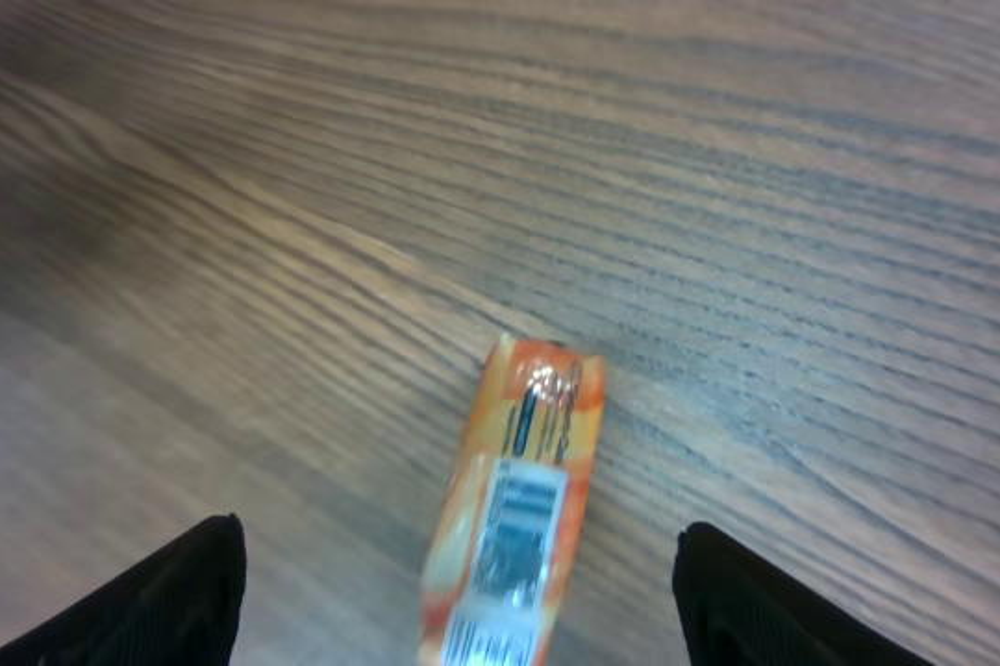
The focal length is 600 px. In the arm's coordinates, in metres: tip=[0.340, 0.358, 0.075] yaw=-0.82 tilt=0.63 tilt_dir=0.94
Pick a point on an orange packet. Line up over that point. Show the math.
Orange packet: pixel (513, 509)
Spot straight below the gripper: (485, 524)
Gap right in the picture ≈ 0.006 m
Gap up in the picture ≈ 0.004 m
Picture right, in the arm's axes = (cos(yaw), sin(yaw)) = (cos(-0.82), sin(-0.82)) = (0.682, -0.731)
Picture up, in the arm's axes = (-sin(yaw), cos(yaw)) = (0.731, 0.682)
Move = gap right × picture right + gap up × picture up = 0.006 × (0.682, -0.731) + 0.004 × (0.731, 0.682) = (0.007, -0.002) m
Goal = tip + move = (0.340, 0.358) + (0.007, -0.002) = (0.347, 0.356) m
Length of the move = √(0.007² + (-0.002)²) = 0.007 m
Lined up to begin with (within 0.02 m)? 0.007 < 0.02, so yes
